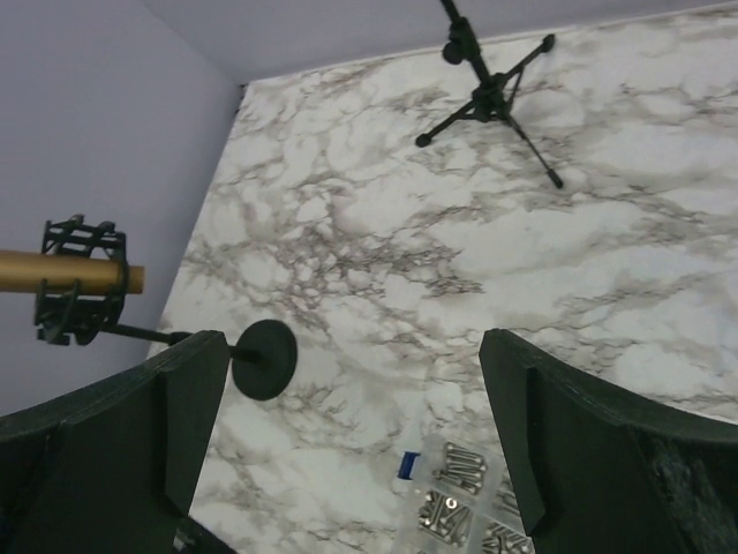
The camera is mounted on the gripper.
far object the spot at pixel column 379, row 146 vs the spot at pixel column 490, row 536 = the spot at pixel column 379, row 146
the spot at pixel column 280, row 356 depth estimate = 0.595 m
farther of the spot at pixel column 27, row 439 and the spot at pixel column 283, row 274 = the spot at pixel column 283, row 274
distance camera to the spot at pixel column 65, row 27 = 0.653 m
